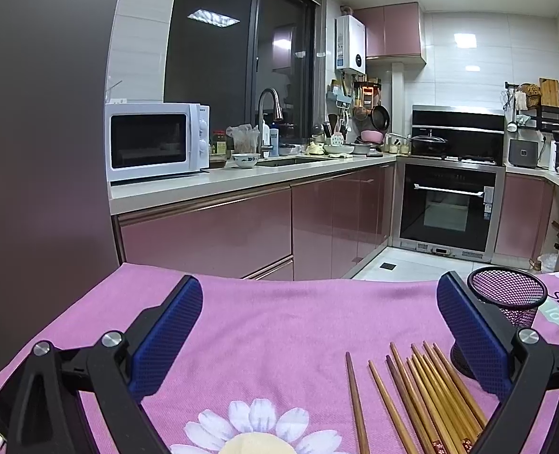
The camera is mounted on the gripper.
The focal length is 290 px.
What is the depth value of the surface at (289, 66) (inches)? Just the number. 78.0
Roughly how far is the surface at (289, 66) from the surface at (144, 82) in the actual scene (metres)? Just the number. 1.294
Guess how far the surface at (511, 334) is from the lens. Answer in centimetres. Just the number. 6.2
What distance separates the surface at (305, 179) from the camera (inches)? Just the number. 46.6
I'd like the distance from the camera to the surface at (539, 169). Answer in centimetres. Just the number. 145.1
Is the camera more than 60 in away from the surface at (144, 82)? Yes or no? no
